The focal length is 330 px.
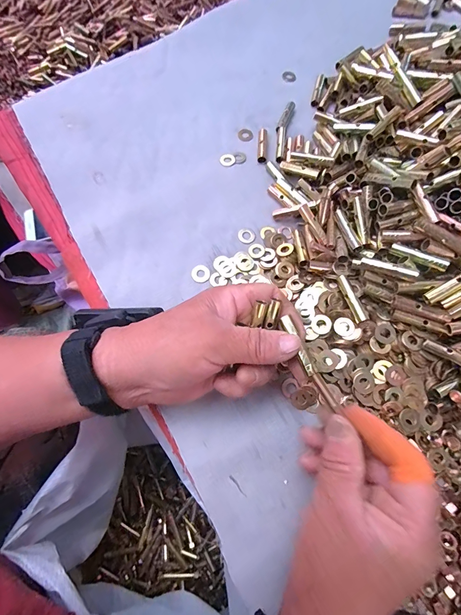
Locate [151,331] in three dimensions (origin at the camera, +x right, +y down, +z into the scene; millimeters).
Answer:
(-51, 15, 210)

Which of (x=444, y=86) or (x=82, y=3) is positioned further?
(x=82, y=3)

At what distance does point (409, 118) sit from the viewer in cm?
32.7

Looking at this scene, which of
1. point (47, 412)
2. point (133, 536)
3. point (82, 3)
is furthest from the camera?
point (82, 3)

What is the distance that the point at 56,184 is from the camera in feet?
1.067

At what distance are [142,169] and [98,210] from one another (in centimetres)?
6.4

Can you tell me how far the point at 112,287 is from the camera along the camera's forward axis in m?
0.301

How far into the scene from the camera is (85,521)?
15.56 inches

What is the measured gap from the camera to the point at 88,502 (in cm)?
36.3

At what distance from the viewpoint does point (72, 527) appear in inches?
14.82

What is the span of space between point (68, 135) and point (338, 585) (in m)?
0.433

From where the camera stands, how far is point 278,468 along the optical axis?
0.254 m

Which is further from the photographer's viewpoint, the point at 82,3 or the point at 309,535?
the point at 82,3

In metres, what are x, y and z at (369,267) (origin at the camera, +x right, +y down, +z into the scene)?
(0.117, -0.033, 0.272)

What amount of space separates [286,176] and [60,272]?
0.302 meters

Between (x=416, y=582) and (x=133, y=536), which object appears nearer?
(x=416, y=582)

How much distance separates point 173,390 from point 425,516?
15.6 centimetres

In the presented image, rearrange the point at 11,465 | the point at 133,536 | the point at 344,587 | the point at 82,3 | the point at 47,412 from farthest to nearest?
the point at 82,3, the point at 133,536, the point at 11,465, the point at 47,412, the point at 344,587

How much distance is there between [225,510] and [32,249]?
34.3 cm

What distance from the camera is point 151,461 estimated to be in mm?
558

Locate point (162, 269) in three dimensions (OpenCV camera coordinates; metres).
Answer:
(-0.064, -0.036, 0.307)

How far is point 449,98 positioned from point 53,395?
42.4 cm

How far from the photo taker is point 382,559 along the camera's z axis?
16.6 cm
